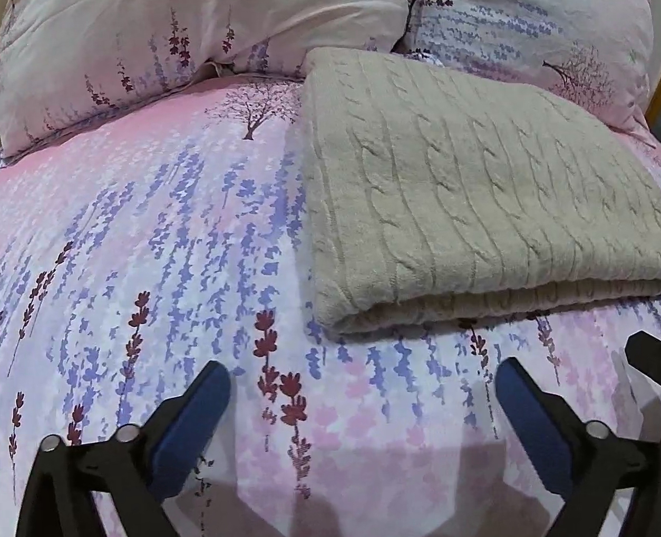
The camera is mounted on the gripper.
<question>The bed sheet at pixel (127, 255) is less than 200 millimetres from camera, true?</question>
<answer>yes</answer>
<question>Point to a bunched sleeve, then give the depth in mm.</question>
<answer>not found</answer>
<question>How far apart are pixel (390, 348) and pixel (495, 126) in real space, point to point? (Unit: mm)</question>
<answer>119 millimetres</answer>
